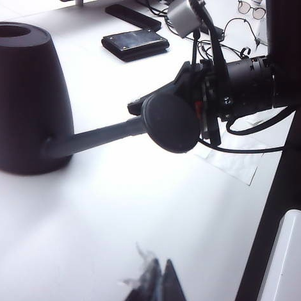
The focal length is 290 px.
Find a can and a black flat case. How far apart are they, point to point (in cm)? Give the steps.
Can: pixel (17, 96), depth ≈ 33.9 cm
Black flat case: pixel (135, 44), depth ≈ 72.7 cm
Difference in the image plane ≈ 21.7 cm
Depth difference = 72.7 − 33.9 = 38.8 cm
Straight-line distance = √(difference in the image plane² + depth difference²) = √(21.7² + 38.8²) = 44.5 cm
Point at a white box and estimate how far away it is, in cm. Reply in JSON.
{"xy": [298, 256], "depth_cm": 43.7}
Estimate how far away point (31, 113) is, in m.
0.356
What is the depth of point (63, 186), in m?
0.411
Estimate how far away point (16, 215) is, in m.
0.362
